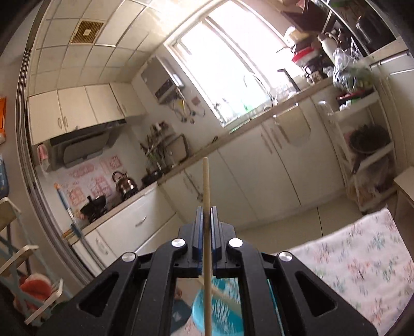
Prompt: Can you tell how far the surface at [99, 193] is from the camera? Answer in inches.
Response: About 60.3 in from the camera.

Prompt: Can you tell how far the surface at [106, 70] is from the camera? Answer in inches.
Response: About 53.4 in from the camera.

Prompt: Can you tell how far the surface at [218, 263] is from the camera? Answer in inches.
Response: About 2.7 in from the camera.

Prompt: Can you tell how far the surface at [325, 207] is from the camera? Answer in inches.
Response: About 36.1 in from the camera.

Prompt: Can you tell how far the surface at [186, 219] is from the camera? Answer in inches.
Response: About 65.6 in from the camera.

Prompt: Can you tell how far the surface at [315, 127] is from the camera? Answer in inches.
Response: About 32.1 in from the camera.

